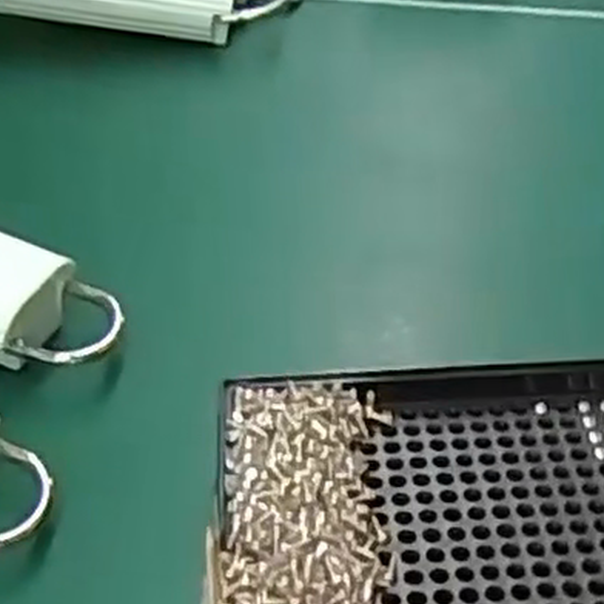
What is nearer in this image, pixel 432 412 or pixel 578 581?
pixel 578 581

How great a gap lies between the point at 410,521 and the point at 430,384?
0.151 feet

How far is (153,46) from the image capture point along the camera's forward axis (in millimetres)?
488

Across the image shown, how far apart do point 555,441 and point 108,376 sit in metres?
0.134

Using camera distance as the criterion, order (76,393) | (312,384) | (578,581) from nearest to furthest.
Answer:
1. (578,581)
2. (312,384)
3. (76,393)

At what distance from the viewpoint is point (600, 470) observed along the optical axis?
27.1 centimetres

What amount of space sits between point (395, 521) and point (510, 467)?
3.6 cm

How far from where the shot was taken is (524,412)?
288 mm

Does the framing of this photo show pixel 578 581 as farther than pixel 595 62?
No

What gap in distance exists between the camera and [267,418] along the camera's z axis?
270 millimetres

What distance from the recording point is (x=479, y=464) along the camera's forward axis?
0.273 metres

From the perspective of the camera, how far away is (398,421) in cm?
28.6

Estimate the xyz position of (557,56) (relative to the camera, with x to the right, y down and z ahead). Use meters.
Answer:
(0.117, -0.111, 0.499)

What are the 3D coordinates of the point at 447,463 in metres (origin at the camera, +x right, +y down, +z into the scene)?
(0.038, 0.042, 0.274)

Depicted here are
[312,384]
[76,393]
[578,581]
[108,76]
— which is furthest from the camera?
[108,76]

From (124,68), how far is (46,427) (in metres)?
0.222

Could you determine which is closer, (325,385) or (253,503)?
(253,503)

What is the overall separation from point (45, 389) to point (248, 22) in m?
0.229

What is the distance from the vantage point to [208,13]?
1.567 ft

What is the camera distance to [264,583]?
0.231 metres

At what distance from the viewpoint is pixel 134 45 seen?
48.6 cm

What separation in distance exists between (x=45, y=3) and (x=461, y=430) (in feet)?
0.975

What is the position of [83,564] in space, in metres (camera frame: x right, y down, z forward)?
(-0.057, 0.069, 0.276)
